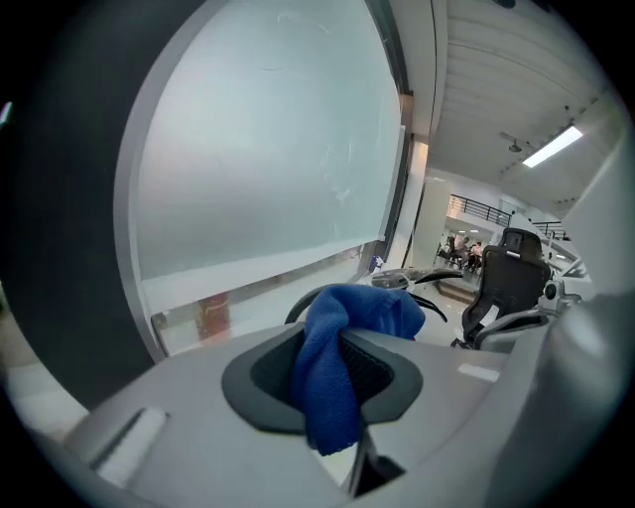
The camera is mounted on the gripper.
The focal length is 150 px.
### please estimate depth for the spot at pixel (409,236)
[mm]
2064 millimetres

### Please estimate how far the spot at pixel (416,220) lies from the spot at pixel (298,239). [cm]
231.4 centimetres

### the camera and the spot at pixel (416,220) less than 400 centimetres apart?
yes

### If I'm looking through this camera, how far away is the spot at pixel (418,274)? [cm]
14.3 centimetres

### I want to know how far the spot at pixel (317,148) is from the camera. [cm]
30.1 centimetres

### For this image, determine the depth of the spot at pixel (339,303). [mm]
101 millimetres

